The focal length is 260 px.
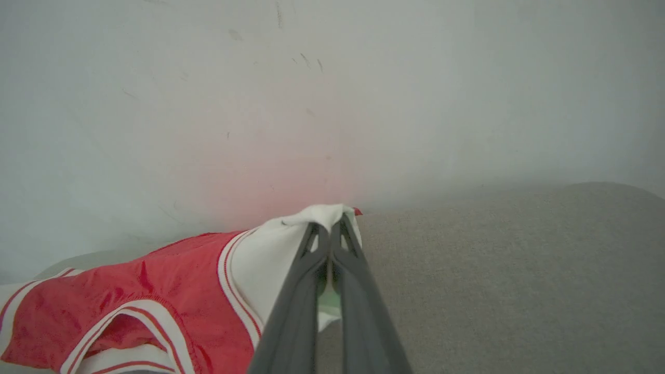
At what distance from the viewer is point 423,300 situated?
0.851 ft

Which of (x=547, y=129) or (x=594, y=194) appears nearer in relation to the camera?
(x=594, y=194)

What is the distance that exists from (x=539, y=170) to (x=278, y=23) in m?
0.487

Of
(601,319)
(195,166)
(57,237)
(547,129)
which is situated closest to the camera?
(601,319)

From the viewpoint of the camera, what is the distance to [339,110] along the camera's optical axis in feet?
1.276

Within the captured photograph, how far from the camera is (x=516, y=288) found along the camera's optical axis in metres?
0.248

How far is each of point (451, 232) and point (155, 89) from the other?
466mm

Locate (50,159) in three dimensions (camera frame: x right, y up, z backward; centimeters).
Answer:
(-54.0, 5.5, -47.6)

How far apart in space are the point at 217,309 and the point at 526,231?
13.32 inches

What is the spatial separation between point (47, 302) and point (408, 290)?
1.164 ft

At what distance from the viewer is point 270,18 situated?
311 millimetres

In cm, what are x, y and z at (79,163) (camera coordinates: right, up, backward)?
(-48.1, 4.5, -48.2)

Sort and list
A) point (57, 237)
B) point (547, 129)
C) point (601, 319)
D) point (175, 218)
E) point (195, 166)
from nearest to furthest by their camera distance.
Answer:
point (601, 319), point (547, 129), point (195, 166), point (175, 218), point (57, 237)

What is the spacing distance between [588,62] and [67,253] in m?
1.213

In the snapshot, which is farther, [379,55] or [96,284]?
[379,55]

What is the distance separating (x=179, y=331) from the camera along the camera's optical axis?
194mm

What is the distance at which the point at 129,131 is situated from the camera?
0.430m

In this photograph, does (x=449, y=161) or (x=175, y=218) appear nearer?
(x=449, y=161)

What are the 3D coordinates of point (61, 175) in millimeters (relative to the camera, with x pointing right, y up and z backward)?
(-544, 24, -504)

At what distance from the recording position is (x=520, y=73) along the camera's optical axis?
33.7 centimetres

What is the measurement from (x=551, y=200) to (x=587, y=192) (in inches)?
2.08

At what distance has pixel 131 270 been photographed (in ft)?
0.751

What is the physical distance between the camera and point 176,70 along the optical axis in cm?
35.9
